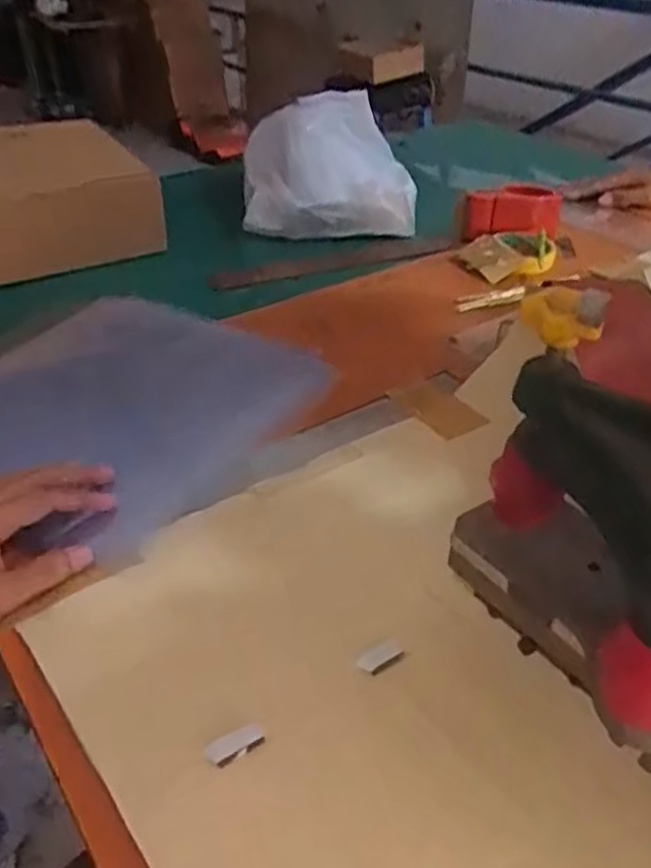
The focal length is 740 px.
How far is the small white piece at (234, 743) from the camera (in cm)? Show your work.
Edges: (207, 760), (261, 728)
Physical span ~ 3.3 cm
Span in pixels = sqrt((261 - 207)**2 + (760 - 728)**2) = 63 px
Depth = focal length * physical span / span in pixels = 740 * 3.3 / 63 = 38.8 cm
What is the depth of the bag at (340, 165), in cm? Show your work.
Edges: (243, 188), (417, 188)
Physical span ~ 24.0 cm
Span in pixels = 417 - 243 = 174 px
Depth = focal length * physical span / span in pixels = 740 * 24.0 / 174 = 102.1 cm
